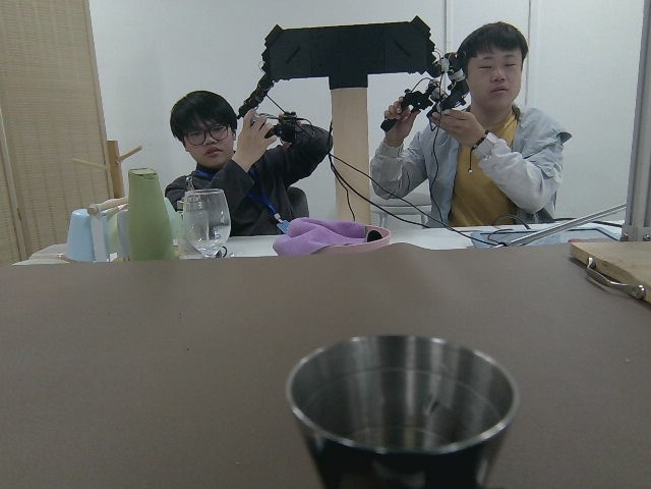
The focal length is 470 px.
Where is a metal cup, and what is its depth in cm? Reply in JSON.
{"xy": [394, 412], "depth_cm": 11.8}
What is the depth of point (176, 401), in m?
0.317
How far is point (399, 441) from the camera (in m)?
0.117
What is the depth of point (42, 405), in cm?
32.0
